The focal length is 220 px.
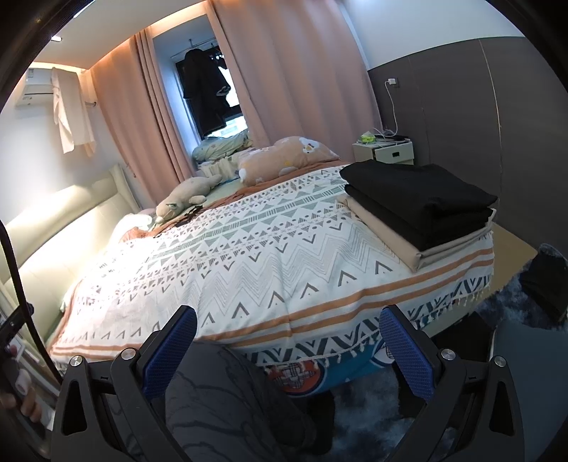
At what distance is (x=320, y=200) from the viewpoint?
836 millimetres

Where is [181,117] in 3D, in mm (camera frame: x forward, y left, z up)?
(1774, 1078, 1303)

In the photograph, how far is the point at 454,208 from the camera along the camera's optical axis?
334 mm

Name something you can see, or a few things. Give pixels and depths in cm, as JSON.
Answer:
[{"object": "folded tan cloth", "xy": [387, 231], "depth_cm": 47.2}]

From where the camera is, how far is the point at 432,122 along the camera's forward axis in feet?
3.88

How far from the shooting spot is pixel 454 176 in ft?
1.45

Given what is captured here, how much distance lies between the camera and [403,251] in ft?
1.36

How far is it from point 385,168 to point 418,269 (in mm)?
303

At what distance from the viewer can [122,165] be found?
1.65 metres

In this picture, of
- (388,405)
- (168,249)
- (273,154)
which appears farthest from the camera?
(273,154)

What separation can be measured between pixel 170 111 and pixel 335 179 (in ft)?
5.38

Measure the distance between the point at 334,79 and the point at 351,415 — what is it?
7.547ft

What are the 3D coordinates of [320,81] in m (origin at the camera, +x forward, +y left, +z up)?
(1.557, -0.298, 1.471)

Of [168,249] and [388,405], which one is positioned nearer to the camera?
[388,405]

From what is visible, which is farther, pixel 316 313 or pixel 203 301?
pixel 203 301

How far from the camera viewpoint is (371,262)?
45.1cm

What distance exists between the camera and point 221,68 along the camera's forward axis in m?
1.86

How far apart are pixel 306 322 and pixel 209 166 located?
1907mm
